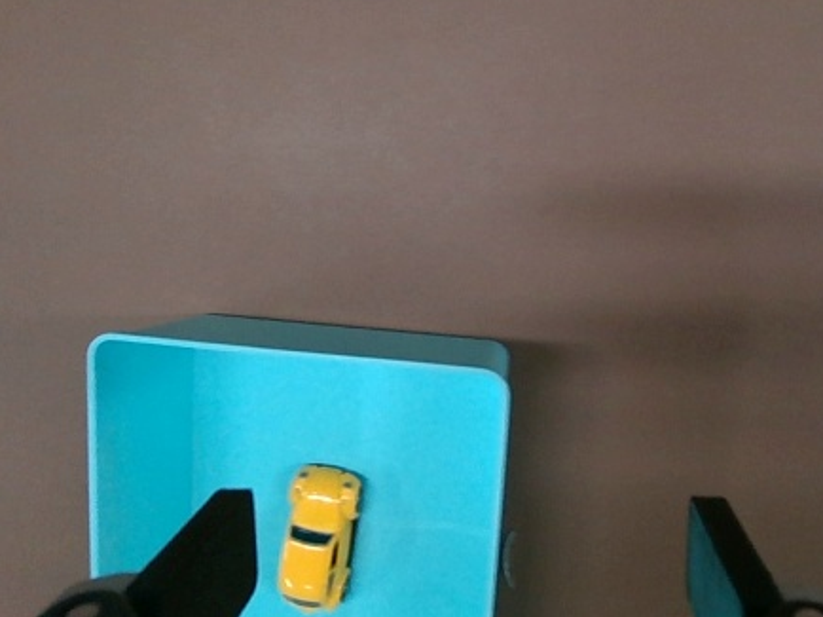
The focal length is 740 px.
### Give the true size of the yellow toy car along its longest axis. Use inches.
From one end to the other, the yellow toy car is roughly 4.0 inches.

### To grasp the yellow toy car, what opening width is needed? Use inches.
The width across the yellow toy car works out to 1.7 inches.

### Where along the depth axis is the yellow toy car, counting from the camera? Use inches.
The yellow toy car is at a depth of 19.6 inches.

